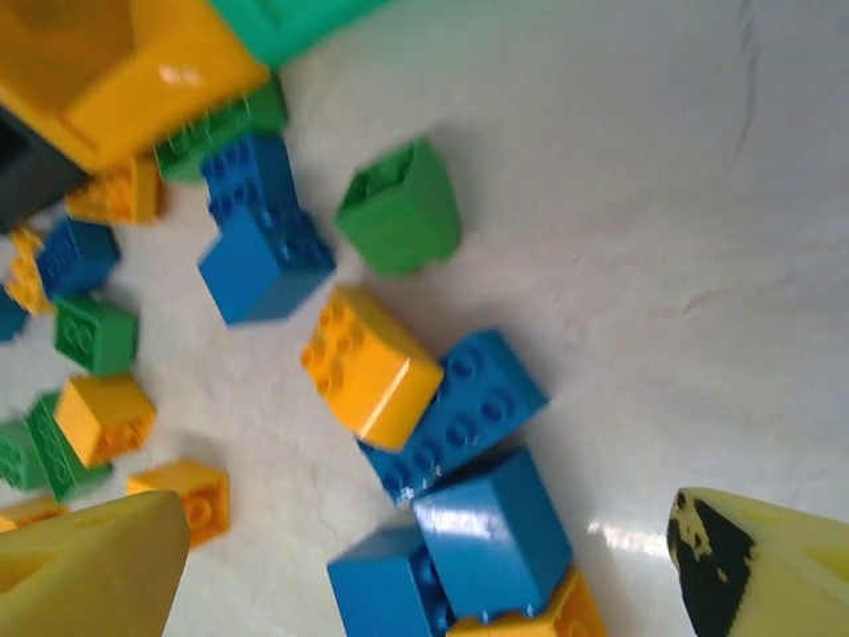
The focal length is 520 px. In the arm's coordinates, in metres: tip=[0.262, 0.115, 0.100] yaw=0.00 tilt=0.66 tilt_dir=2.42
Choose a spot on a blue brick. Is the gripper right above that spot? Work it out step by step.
Blue brick: pixel (487, 397)
Going straight down, the gripper lands at: (565, 416)
Error right in the picture ≈ -0.018 m
Error up in the picture ≈ 0.009 m
Picture right, in the arm's axes = (cos(yaw), sin(yaw)) = (cos(0.00), sin(0.00)) = (1.000, 0.000)
Picture up, in the arm's axes = (-sin(yaw), cos(yaw)) = (0.000, 1.000)
Move = error right × picture right + error up × picture up = -0.018 × (1.000, 0.000) + 0.009 × (0.000, 1.000) = (-0.018, 0.009) m
Goal = tip + move = (0.262, 0.115) + (-0.018, 0.009) = (0.244, 0.124) m
Length of the move = √((-0.018)² + 0.009²) = 0.02012 m
Lined up (within 0.02 m)? 0.02012 ≥ 0.02, so no
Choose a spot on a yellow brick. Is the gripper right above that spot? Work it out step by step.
Yellow brick: pixel (373, 372)
Going straight down, the gripper lands at: (565, 416)
Error right in the picture ≈ -0.051 m
Error up in the picture ≈ 0.016 m
Picture right, in the arm's axes = (cos(yaw), sin(yaw)) = (cos(0.00), sin(0.00)) = (1.000, 0.000)
Picture up, in the arm's axes = (-sin(yaw), cos(yaw)) = (0.000, 1.000)
Move = error right × picture right + error up × picture up = -0.051 × (1.000, 0.000) + 0.016 × (0.000, 1.000) = (-0.051, 0.016) m
Goal = tip + move = (0.262, 0.115) + (-0.051, 0.016) = (0.211, 0.131) m
Length of the move = √((-0.051)² + 0.016²) = 0.053 m
Lined up (within 0.02 m)? 0.053 ≥ 0.02, so no
